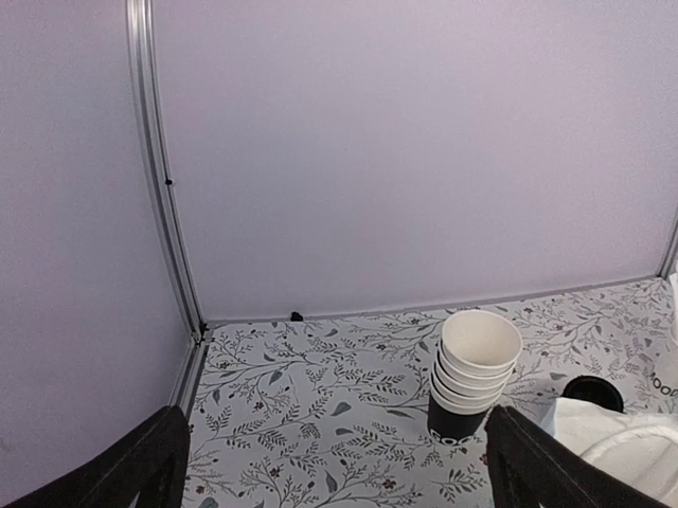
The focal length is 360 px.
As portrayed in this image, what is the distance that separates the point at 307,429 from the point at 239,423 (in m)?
0.095

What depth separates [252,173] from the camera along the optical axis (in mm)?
552

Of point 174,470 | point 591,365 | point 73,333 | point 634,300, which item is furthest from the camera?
point 634,300

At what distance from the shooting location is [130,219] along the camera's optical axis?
461 millimetres

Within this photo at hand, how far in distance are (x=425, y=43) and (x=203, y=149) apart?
38.0 cm

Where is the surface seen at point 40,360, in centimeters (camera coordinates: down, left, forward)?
(10.4, 27.6, 24.8)

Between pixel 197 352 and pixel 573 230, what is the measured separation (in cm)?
77.3

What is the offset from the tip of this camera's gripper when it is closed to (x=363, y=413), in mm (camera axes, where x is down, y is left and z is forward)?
(175, -38, 369)

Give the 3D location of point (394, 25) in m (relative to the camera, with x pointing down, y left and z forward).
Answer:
(-0.333, -0.088, 0.465)

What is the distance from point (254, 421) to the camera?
45.3cm

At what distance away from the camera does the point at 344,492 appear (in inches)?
14.03

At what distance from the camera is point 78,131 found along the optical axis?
1.067ft

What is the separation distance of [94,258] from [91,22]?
0.971 feet

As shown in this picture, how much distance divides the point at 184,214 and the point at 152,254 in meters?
0.090

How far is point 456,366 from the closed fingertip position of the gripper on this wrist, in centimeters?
26.7

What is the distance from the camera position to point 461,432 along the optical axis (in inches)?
14.64

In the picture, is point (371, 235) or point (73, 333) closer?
point (73, 333)

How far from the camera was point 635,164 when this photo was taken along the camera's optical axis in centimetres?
58.5

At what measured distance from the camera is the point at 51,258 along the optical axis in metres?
0.281

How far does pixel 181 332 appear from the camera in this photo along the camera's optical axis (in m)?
0.615

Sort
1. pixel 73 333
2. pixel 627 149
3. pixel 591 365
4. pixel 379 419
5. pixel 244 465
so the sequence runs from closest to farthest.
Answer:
pixel 73 333, pixel 244 465, pixel 379 419, pixel 591 365, pixel 627 149

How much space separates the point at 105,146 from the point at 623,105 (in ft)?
2.949

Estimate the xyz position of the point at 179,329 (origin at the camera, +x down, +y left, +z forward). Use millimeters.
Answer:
(147, 284, 605)

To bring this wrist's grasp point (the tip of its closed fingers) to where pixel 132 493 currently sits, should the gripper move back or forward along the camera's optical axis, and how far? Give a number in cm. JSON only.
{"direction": "back", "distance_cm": 3.3}

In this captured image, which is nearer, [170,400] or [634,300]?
[170,400]

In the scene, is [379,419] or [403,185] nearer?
[379,419]

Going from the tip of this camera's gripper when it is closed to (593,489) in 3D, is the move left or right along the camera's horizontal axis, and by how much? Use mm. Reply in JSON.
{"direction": "right", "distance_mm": 51}
